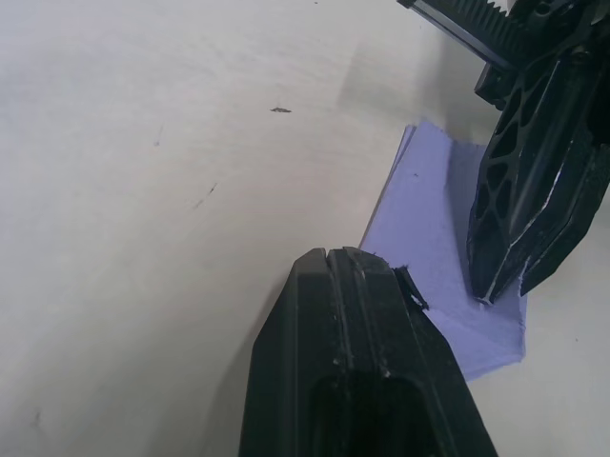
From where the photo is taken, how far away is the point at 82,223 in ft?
0.326

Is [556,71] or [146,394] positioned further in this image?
[556,71]

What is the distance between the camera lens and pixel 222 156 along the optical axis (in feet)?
0.398

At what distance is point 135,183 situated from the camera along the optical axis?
110mm

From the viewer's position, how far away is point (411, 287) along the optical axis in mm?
78

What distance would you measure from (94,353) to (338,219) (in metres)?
0.071

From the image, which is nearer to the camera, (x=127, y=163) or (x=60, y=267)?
(x=60, y=267)

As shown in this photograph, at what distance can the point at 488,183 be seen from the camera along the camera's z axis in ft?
0.358

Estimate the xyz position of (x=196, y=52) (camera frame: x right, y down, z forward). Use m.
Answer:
(-0.045, -0.073, 0.155)

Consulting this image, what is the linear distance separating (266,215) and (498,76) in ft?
0.302

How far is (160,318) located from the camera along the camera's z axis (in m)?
0.088

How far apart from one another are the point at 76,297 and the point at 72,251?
1.3 centimetres

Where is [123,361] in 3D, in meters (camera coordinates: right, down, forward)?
(-0.040, 0.029, 0.081)

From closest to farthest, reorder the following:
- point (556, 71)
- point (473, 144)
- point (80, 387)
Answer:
point (80, 387), point (556, 71), point (473, 144)

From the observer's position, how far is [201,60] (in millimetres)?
152

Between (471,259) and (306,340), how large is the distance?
6.6cm

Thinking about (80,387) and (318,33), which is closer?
(80,387)

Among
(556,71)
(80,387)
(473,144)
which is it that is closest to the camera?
(80,387)

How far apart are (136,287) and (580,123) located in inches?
4.59

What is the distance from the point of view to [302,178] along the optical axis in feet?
0.398

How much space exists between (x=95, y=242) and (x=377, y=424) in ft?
0.267

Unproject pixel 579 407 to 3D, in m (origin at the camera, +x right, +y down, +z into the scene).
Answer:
(0.066, 0.044, 0.090)

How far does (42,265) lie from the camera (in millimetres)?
91
